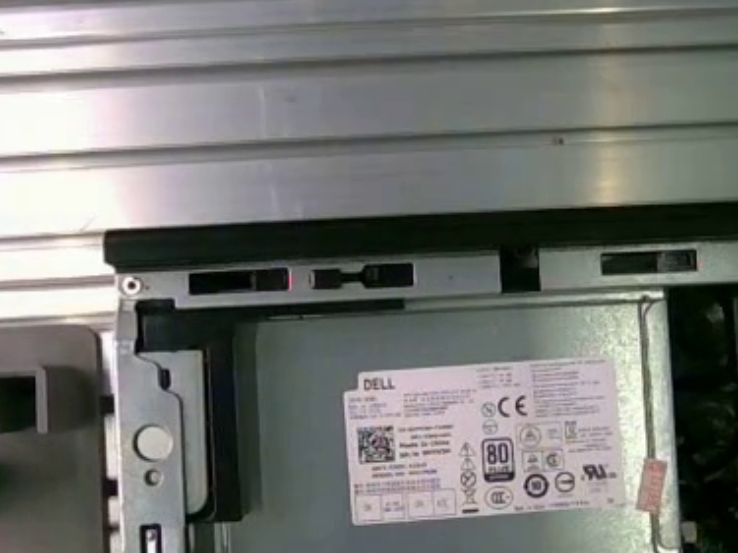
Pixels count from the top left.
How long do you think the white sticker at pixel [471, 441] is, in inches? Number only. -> 3.0
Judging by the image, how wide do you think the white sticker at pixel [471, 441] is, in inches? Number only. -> 1.6
